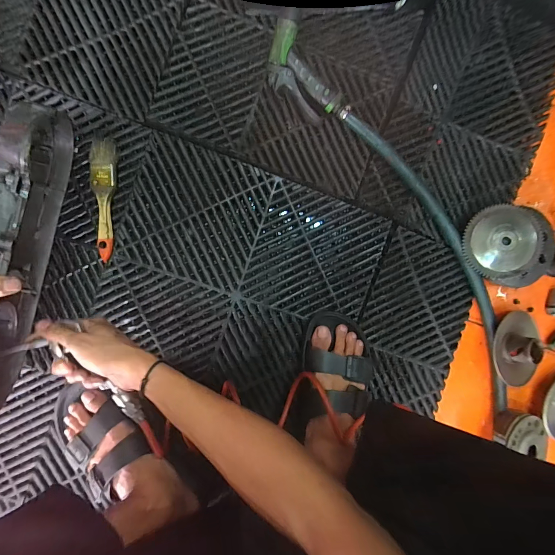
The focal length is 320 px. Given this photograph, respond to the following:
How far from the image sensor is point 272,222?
511mm

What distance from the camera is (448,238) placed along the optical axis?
1.726ft

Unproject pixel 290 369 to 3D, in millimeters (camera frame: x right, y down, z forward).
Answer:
(23, 154, 531)

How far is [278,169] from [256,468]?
0.41 m

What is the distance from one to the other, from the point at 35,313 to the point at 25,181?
22.0cm

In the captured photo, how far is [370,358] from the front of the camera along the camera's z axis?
1.749ft

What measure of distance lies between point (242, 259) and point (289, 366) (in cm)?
19.4

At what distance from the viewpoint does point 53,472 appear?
0.49m

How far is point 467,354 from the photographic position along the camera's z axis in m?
0.54

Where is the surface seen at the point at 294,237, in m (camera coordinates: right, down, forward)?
(0.028, -0.066, 0.519)

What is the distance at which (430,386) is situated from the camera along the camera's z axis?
0.54 m

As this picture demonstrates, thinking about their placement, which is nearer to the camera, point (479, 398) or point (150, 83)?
point (150, 83)

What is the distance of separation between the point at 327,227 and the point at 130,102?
36.0cm

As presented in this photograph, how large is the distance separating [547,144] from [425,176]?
10.13 inches

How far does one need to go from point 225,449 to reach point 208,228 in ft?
1.03

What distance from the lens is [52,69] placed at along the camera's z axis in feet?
1.54

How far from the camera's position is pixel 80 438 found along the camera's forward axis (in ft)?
1.49

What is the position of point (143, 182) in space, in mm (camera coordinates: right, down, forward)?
(-208, -146, 490)

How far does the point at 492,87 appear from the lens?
20.71 inches
